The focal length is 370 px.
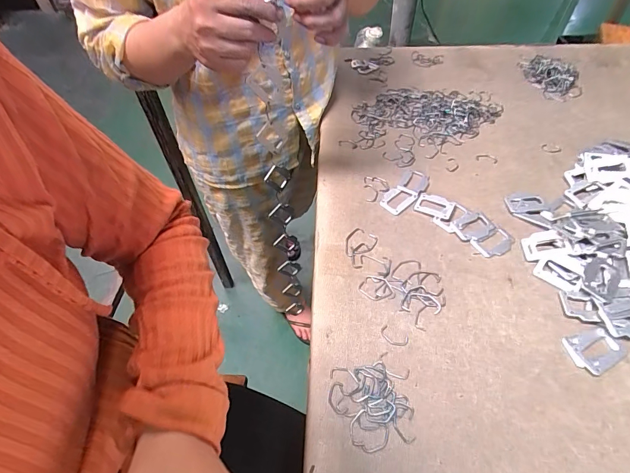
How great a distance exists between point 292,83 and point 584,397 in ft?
1.800

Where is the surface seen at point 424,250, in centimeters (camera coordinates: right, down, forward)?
(14.2, 1.8, 48.4)

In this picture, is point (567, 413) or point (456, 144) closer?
point (567, 413)

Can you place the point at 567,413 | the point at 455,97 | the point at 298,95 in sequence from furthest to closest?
the point at 455,97
the point at 298,95
the point at 567,413

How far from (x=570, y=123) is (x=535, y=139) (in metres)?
0.081

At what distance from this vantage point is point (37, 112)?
0.688ft

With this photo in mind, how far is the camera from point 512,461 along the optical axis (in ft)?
1.118

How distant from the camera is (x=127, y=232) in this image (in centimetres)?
28.6

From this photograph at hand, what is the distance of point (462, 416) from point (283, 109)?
1.653 ft

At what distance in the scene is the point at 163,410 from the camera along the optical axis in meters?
0.208

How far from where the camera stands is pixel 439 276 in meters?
0.460

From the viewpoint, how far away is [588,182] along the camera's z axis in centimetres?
54.1

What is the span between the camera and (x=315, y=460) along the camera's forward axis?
1.133ft

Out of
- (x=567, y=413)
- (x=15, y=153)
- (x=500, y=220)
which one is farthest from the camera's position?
(x=500, y=220)

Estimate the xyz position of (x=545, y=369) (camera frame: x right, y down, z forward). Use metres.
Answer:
(0.241, 0.139, 0.390)

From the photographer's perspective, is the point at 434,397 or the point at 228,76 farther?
the point at 228,76

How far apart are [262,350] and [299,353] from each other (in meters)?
0.132

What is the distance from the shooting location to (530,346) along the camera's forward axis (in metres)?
0.406

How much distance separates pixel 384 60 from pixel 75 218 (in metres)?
0.705

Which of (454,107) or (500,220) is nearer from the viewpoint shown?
(500,220)

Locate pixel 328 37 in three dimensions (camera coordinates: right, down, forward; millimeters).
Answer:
(15, -209, 392)

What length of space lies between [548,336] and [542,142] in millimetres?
353

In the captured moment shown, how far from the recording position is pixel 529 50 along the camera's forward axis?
2.602ft
